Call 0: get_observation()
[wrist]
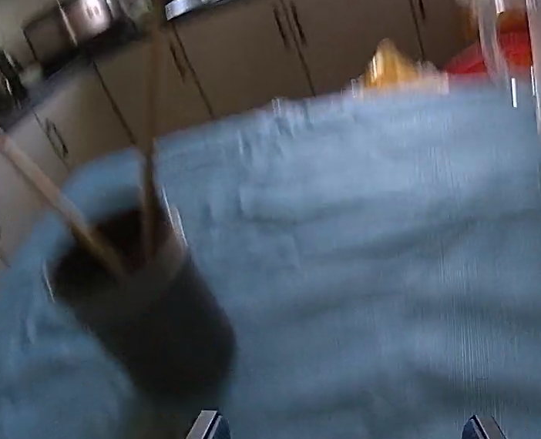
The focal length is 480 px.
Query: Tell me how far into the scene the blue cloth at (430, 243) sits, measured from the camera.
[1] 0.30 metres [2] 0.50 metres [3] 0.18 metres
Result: [1]
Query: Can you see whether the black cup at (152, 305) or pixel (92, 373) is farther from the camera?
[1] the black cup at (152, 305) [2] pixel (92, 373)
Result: [2]
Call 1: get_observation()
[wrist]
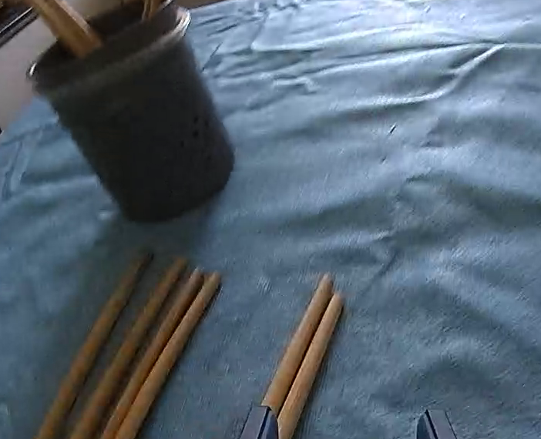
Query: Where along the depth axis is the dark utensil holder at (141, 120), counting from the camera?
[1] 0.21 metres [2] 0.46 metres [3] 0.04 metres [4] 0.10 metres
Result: [1]
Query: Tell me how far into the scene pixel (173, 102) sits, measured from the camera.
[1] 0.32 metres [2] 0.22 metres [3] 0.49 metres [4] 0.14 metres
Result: [2]
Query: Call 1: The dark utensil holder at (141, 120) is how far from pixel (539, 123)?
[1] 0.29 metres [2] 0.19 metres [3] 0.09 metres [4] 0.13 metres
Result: [2]
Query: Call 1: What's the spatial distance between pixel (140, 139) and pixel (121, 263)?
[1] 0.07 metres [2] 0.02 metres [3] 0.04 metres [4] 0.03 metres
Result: [1]
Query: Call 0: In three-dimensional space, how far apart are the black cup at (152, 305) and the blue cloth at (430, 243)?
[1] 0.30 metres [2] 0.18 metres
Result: [2]
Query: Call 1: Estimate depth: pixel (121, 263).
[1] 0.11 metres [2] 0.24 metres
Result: [2]
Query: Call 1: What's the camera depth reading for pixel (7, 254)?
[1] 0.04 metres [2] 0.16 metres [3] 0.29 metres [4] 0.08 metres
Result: [3]
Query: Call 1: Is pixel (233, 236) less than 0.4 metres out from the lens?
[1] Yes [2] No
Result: [1]
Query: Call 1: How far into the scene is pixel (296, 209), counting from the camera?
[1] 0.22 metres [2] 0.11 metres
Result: [1]
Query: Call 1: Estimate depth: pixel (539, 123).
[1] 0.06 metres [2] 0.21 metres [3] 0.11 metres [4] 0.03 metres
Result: [2]
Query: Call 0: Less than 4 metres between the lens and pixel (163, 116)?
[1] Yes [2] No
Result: [1]
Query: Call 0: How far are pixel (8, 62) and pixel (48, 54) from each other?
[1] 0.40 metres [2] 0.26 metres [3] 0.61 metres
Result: [2]
